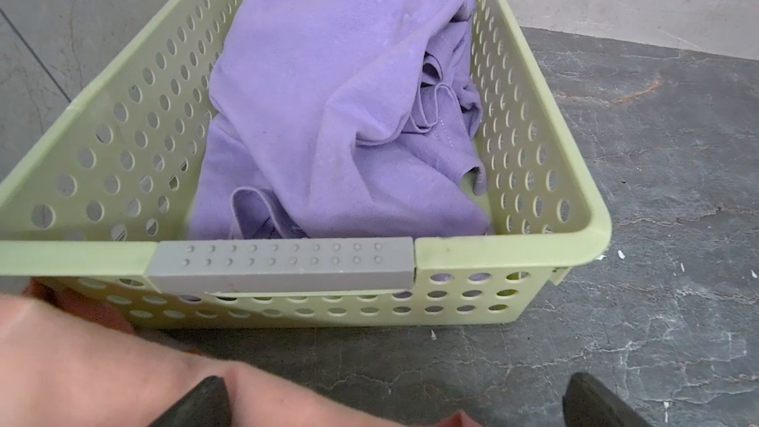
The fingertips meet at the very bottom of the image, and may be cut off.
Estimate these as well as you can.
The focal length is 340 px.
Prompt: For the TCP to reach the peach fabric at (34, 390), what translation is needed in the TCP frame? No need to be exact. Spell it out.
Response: Ten centimetres left, one centimetre up, zero centimetres forward

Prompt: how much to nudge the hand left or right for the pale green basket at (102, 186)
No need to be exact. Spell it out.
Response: Thirteen centimetres left

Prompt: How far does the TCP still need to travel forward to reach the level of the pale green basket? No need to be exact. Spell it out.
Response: Eight centimetres

